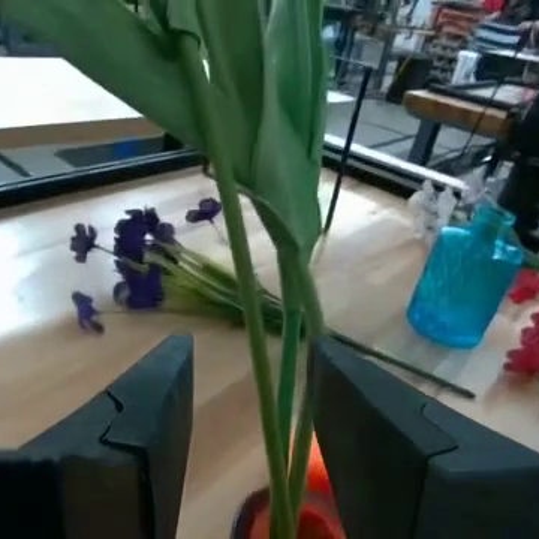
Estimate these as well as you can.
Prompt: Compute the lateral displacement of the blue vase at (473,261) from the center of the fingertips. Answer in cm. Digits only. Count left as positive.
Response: -19.0

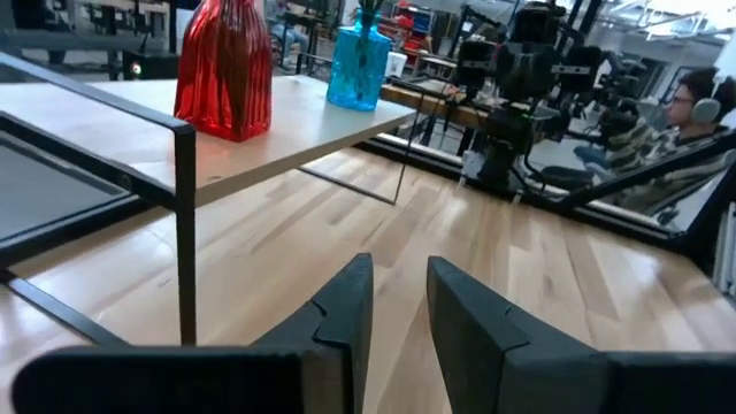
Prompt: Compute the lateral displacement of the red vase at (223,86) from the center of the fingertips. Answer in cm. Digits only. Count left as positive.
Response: +11.0

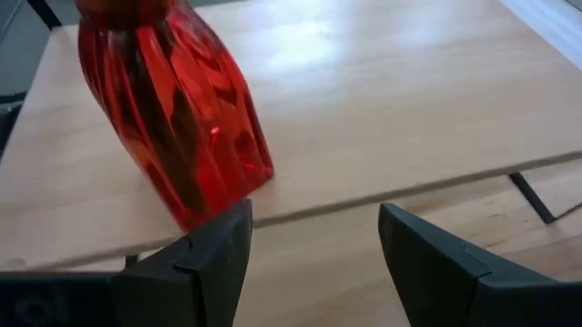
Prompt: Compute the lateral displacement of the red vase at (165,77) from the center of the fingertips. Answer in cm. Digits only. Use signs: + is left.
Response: +5.6

